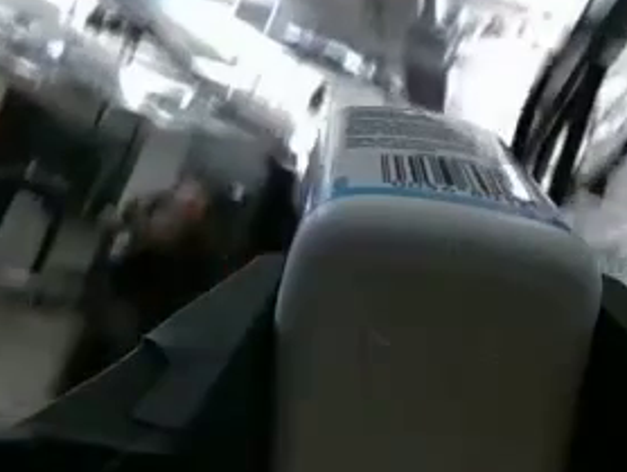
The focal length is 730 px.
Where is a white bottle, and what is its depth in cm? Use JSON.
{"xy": [436, 306], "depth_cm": 7.8}
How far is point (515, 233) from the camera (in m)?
0.08
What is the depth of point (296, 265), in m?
0.08
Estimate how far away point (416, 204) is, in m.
0.08
